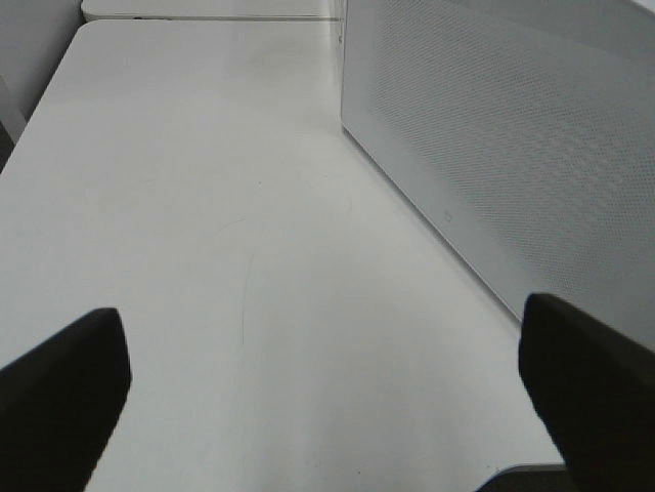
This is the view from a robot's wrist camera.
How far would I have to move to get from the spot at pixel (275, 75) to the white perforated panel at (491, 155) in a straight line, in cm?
About 34.6 centimetres.
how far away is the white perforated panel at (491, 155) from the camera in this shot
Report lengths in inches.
14.0 inches or so.
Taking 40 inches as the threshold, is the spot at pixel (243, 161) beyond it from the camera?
no
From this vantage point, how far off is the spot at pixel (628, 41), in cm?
It's about 24.1 centimetres away.
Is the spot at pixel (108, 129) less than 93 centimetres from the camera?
yes
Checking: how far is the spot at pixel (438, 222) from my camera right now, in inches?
17.8 inches or so.
